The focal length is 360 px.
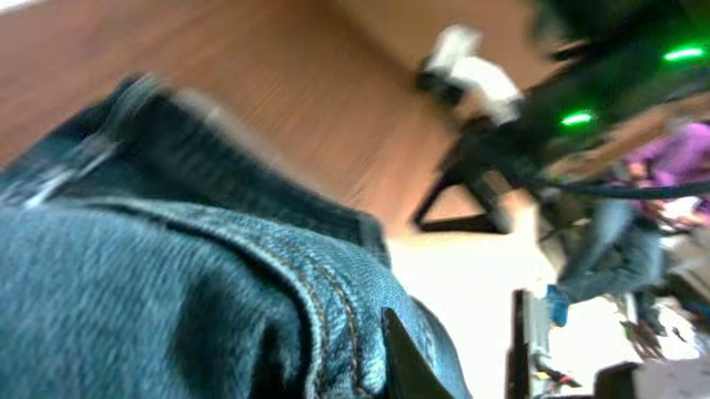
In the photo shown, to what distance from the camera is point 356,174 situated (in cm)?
52.3

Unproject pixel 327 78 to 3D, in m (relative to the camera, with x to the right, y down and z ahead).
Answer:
(-0.046, -0.203, 0.598)

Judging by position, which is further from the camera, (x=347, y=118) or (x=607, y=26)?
(x=347, y=118)

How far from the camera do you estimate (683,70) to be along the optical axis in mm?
198

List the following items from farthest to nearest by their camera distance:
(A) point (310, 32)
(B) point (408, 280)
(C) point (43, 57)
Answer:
(A) point (310, 32) → (B) point (408, 280) → (C) point (43, 57)

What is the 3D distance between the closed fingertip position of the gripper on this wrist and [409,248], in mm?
424

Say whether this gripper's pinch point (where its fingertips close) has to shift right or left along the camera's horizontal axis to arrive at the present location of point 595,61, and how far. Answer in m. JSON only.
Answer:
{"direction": "right", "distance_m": 0.147}

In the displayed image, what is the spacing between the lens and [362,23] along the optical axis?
0.741 metres

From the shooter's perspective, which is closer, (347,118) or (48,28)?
(48,28)

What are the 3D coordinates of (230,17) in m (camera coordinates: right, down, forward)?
(-0.188, -0.275, 0.537)

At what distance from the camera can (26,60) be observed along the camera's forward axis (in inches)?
13.60

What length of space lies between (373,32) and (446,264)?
503 millimetres

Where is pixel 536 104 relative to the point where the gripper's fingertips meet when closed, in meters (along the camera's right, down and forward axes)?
(0.124, -0.099, 0.148)

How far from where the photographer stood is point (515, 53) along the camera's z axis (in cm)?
70.3

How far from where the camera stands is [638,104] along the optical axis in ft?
0.707

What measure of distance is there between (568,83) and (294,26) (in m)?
0.510

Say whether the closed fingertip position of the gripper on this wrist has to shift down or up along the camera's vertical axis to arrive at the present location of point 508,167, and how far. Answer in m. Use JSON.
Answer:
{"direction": "up", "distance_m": 0.056}

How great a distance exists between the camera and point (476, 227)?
258 millimetres

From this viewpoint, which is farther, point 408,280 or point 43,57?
point 408,280

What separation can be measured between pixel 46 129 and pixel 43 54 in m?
0.091

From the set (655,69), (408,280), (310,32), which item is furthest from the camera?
(310,32)

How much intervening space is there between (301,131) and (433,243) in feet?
0.834

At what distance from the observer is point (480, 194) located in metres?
0.242

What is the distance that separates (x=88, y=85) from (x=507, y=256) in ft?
2.113

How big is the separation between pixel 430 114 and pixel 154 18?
1.620 feet

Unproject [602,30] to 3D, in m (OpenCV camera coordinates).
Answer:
(0.145, -0.099, 0.208)

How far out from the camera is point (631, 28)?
0.671 ft
